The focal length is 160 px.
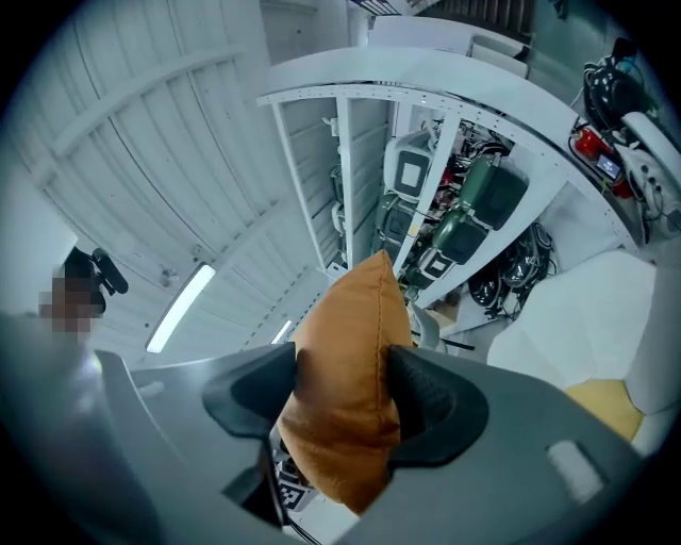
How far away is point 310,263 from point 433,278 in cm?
310.2

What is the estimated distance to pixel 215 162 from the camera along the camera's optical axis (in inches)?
47.85

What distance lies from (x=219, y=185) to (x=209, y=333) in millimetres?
2215

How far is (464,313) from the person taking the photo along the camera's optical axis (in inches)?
53.00

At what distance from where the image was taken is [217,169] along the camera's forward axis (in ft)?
4.179

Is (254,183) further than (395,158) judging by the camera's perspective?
Yes

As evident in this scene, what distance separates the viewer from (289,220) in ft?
8.579

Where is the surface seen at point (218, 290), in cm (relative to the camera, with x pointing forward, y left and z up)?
(196.1, 173.9, -35.4)

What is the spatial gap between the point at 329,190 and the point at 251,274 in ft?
6.106

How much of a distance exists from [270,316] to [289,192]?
8.615 feet

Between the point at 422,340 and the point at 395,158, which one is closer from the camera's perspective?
the point at 395,158

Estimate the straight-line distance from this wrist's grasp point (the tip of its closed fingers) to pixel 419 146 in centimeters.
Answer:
81.8

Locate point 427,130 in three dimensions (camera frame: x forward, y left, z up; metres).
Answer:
(0.555, -0.394, 0.616)

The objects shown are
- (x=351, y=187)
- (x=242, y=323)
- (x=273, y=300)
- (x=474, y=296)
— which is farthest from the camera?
(x=273, y=300)

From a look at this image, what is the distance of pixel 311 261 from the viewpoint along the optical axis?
379.7cm

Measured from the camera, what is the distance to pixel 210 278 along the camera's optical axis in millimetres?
1410

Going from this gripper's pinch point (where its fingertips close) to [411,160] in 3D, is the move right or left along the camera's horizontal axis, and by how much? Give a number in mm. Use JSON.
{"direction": "right", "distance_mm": 328}

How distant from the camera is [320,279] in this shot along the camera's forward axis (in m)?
4.469

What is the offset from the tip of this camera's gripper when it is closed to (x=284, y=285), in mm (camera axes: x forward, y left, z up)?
(3280, 1220, -395)

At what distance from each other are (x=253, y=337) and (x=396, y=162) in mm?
3861

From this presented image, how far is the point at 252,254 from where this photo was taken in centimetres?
226.6

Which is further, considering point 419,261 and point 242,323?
point 242,323

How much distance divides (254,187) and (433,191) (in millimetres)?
2004

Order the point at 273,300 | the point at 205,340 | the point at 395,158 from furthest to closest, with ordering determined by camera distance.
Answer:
the point at 273,300 → the point at 205,340 → the point at 395,158

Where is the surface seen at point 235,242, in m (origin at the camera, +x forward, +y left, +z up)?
(1.855, 1.356, 0.297)

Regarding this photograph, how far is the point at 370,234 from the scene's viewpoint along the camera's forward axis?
1.743 m

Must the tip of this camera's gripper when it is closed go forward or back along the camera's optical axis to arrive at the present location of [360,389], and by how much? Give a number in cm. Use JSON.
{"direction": "back", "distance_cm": 2.7}
